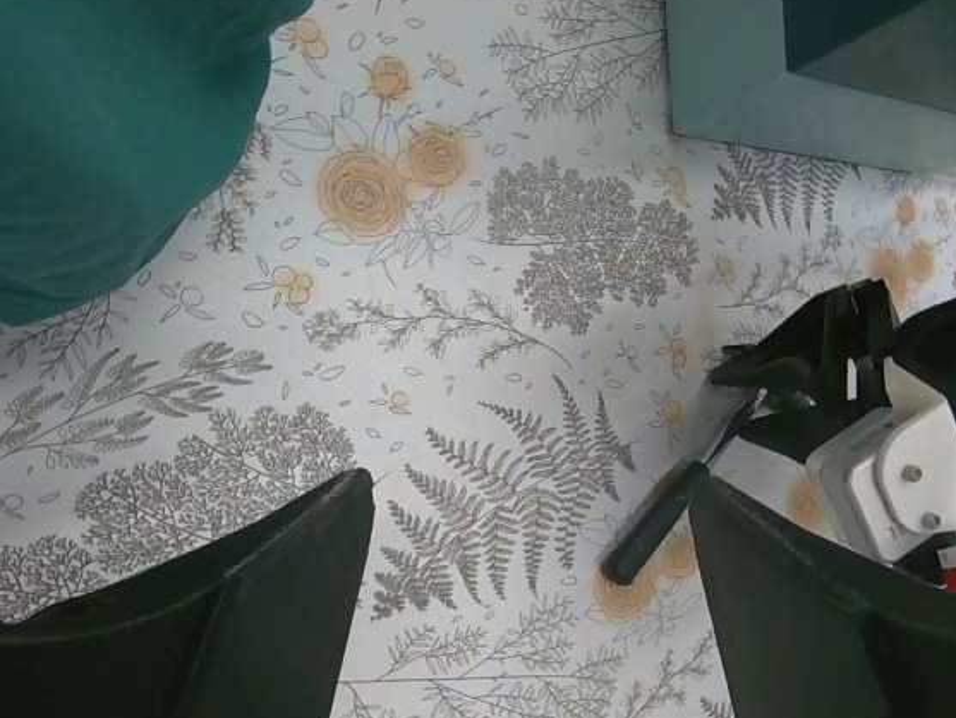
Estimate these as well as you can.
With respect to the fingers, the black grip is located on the right.
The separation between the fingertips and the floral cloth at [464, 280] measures 19 centimeters.
